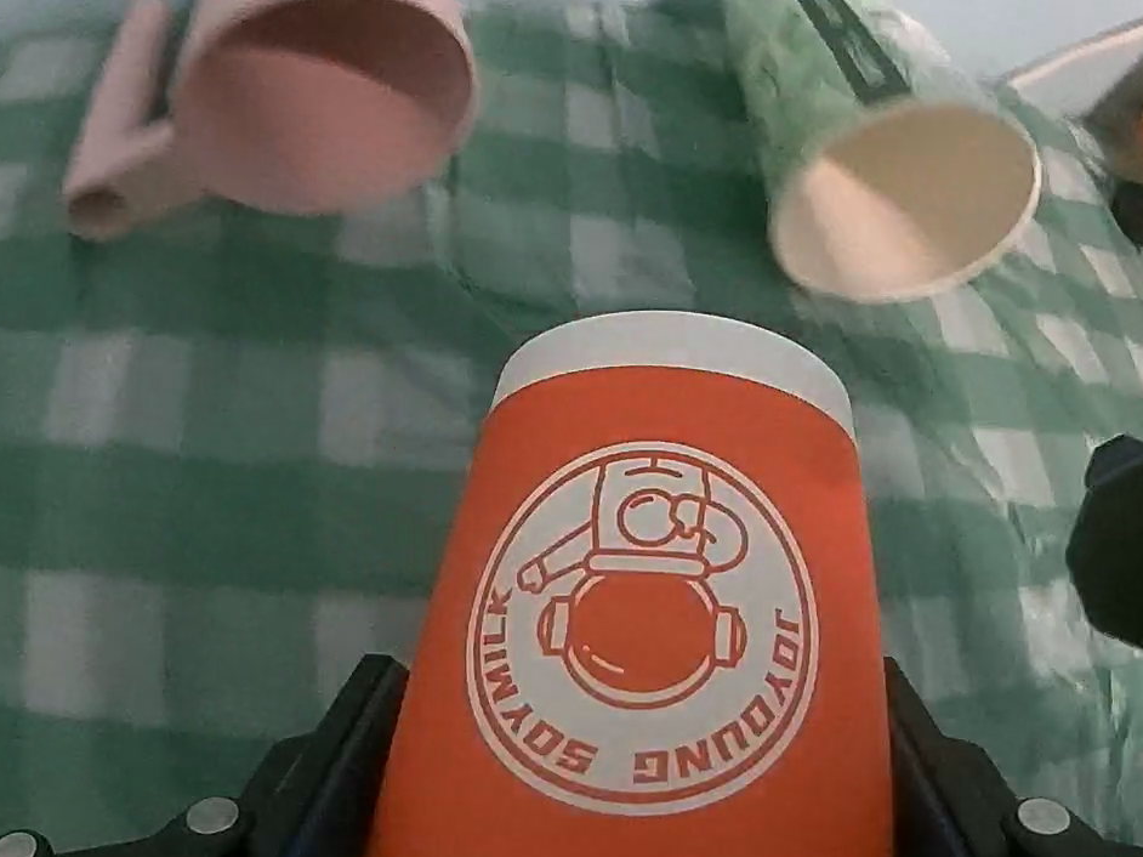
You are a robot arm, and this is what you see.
1. Look at the green checked cloth seen at column 24, row 523. Is the white astronaut logo farther from the camera than that, or closer?
closer
2. The green checked cloth seen at column 24, row 523 is where the white astronaut logo has to end up. Which way does it move, left or right?
left
3. Would the gripper, opening to 2 cm, be too small for the white astronaut logo?
Yes
